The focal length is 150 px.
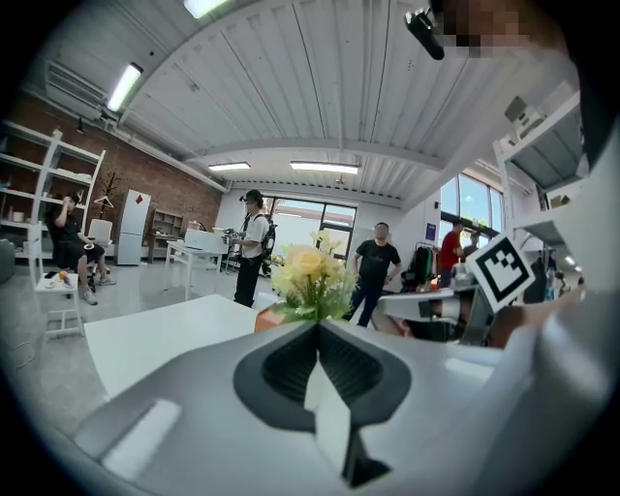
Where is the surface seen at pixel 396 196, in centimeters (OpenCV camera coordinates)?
(215.2, -135.0, 336.4)

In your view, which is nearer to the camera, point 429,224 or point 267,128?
point 267,128

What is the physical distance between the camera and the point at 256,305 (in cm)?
221.2

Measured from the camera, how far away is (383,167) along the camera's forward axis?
7.859 ft

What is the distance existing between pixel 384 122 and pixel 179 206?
4888 millimetres

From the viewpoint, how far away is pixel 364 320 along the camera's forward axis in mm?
1689

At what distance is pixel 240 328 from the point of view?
0.45m

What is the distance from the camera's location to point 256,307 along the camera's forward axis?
2158mm

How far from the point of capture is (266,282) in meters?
3.63

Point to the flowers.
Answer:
(307, 276)

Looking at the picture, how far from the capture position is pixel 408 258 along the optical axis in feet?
11.21

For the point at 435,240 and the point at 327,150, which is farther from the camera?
the point at 435,240

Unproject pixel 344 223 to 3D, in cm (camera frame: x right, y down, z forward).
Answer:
(87.3, -70.5, 403.0)

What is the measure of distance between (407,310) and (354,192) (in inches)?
157.74

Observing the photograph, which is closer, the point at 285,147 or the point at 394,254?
the point at 394,254

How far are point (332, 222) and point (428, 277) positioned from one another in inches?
112.33

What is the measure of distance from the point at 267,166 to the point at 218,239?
2.32m

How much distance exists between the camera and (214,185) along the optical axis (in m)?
3.79
